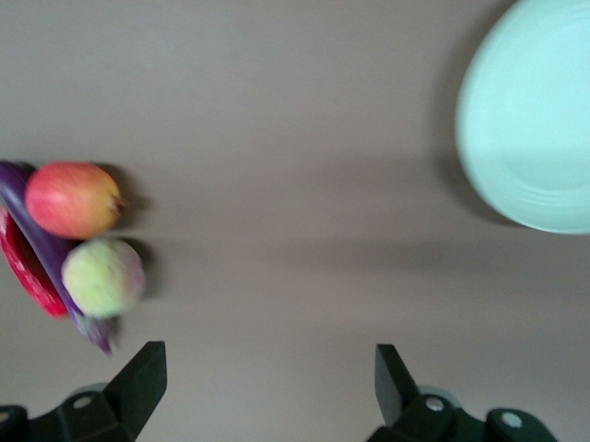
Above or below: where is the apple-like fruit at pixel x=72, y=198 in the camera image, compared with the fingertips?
Above

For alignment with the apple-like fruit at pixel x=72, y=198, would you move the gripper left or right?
left

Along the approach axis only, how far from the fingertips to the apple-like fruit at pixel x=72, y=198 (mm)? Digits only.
168

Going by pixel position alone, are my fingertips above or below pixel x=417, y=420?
Above

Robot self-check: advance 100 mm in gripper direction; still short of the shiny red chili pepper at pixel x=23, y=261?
Yes

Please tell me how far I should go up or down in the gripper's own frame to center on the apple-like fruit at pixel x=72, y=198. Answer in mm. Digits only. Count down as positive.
-63

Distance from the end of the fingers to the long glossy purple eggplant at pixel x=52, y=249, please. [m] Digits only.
0.327

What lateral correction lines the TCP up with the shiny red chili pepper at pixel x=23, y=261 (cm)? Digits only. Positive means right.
-29.4

